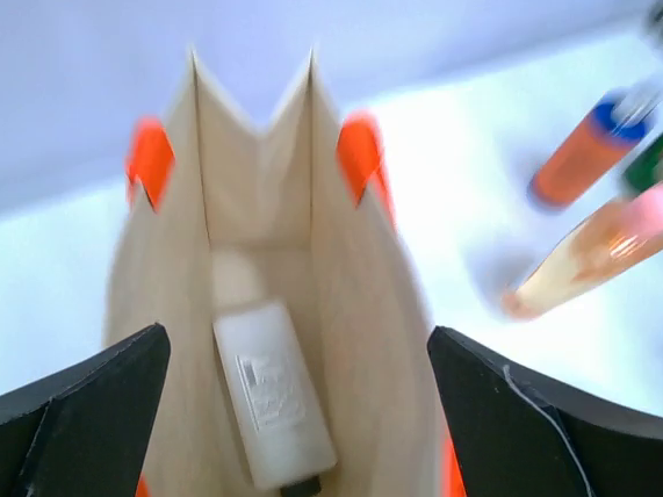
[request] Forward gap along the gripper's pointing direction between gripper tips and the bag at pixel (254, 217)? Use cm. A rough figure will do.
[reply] 24cm
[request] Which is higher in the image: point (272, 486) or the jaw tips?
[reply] the jaw tips
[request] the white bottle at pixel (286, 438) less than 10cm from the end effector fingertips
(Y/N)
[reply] N
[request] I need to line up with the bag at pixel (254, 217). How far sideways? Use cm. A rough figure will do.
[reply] left by 5cm
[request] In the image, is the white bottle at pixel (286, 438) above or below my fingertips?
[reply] below
